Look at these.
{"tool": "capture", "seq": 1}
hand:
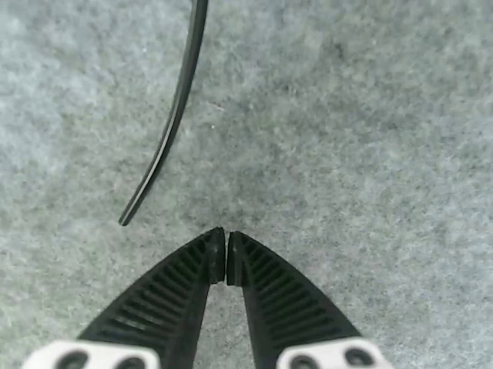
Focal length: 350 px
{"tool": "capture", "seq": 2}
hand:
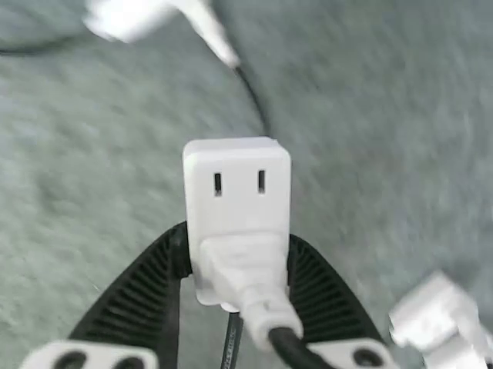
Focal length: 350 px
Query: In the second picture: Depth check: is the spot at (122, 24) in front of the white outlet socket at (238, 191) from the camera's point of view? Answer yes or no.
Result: No.
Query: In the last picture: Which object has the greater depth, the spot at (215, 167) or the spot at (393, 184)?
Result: Looks like the spot at (393, 184).
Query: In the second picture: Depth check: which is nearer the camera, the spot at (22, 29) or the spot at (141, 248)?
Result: The spot at (22, 29) is closer.
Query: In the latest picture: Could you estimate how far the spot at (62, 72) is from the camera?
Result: Looks like 19.6 cm.
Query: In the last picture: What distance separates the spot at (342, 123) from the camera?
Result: It's 20.8 cm away.
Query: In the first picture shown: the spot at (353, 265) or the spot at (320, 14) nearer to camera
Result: The spot at (320, 14) is nearer the lens.
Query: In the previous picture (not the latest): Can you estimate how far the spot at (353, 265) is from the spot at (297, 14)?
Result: About 9.3 cm apart.
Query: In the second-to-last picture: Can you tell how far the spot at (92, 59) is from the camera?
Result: 11.0 cm from the camera.
